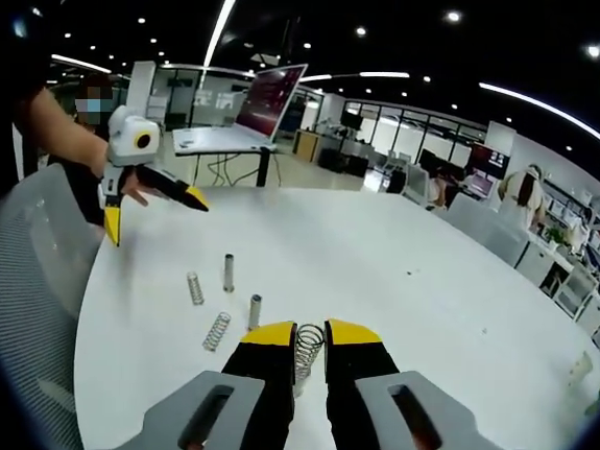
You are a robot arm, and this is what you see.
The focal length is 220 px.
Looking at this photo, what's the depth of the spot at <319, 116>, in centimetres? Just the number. 504
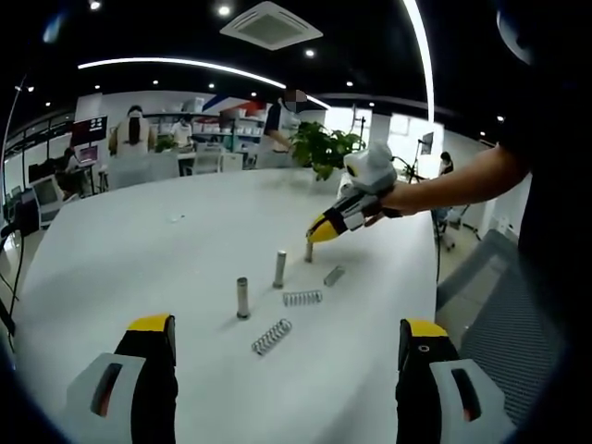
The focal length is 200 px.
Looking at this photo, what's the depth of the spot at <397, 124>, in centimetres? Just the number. 423
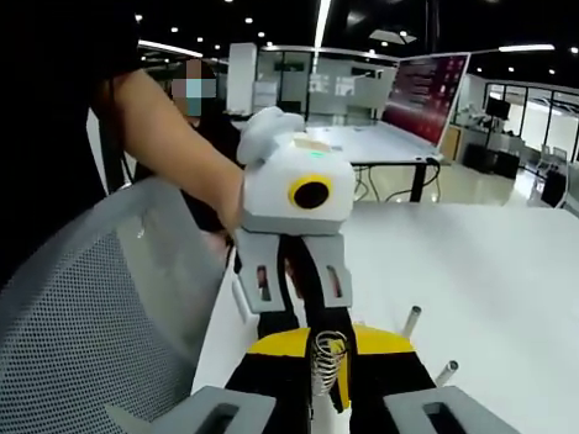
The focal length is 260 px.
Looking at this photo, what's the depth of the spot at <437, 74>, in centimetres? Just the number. 46
